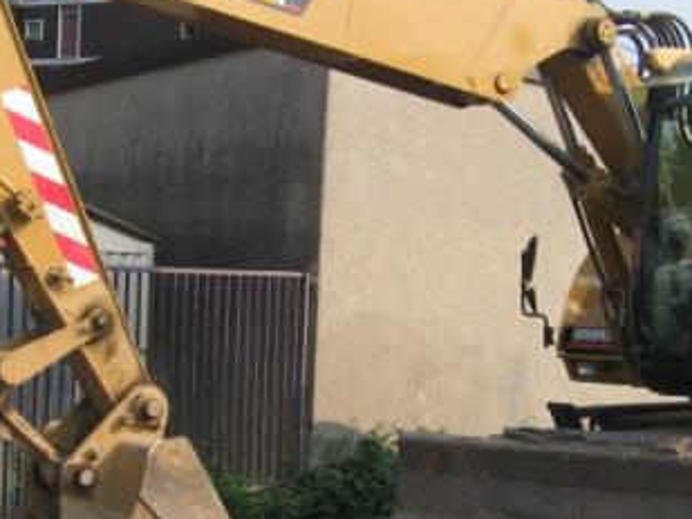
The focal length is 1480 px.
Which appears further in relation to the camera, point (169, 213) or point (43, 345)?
point (169, 213)

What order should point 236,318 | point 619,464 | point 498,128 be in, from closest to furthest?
point 619,464
point 236,318
point 498,128

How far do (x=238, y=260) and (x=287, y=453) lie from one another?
1.61 metres

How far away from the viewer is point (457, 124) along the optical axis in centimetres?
1235

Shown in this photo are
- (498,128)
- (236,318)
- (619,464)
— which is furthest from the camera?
(498,128)

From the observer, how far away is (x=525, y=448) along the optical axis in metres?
7.52

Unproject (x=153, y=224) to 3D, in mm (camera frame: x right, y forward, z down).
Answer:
(-1584, 12311, -282)

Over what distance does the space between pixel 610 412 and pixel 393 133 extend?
3.76m

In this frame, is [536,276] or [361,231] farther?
[536,276]

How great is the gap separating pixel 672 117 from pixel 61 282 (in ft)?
11.7

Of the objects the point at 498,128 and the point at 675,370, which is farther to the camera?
the point at 498,128

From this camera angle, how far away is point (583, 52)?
7.79 meters

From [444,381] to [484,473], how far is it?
440cm

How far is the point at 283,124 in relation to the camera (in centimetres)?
1138

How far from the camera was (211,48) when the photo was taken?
11.7m

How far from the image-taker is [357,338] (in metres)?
11.4

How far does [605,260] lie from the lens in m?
8.21

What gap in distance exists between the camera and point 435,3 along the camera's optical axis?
7030 mm

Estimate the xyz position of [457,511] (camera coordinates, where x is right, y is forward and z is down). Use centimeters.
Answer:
(60, 778, 134)

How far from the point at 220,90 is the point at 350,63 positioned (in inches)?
202

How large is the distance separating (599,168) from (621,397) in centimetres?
630

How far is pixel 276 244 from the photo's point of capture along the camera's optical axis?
37.1ft

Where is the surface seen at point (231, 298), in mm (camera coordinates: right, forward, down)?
(-814, 10610, 283)
